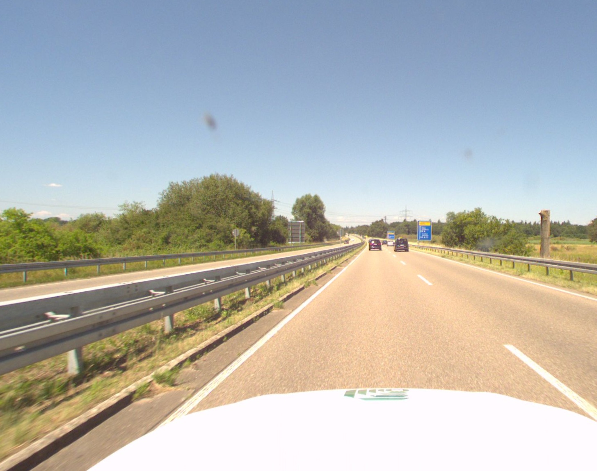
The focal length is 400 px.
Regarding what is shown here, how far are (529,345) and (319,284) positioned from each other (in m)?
9.48

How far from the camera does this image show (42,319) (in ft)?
16.5

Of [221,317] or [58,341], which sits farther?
[221,317]

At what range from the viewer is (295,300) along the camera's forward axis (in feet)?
34.8

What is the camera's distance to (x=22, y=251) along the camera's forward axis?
22.0m

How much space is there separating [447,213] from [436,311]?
4862cm

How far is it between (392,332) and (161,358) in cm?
345

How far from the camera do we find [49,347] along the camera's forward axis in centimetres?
418

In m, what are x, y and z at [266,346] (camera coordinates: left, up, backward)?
(0.41, -1.60, -5.97)

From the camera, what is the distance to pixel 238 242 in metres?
49.2

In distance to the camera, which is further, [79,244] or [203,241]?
[203,241]

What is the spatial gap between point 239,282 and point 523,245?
34.6 meters

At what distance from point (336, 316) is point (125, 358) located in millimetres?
3887

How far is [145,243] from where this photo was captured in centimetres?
4684

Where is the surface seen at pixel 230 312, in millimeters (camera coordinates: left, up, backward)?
(1271, -1522, -8354)

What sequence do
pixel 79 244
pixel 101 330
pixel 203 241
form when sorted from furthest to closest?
pixel 203 241
pixel 79 244
pixel 101 330

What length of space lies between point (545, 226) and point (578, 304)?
2401 cm

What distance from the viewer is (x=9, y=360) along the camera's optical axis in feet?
12.5

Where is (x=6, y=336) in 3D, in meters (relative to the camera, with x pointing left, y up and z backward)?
(2.33, -0.82, -3.76)

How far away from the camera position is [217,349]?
590 centimetres

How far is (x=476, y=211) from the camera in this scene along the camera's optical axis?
164 feet

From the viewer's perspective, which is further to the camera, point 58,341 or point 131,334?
point 131,334

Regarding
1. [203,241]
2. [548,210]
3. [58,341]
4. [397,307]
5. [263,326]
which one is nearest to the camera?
[58,341]
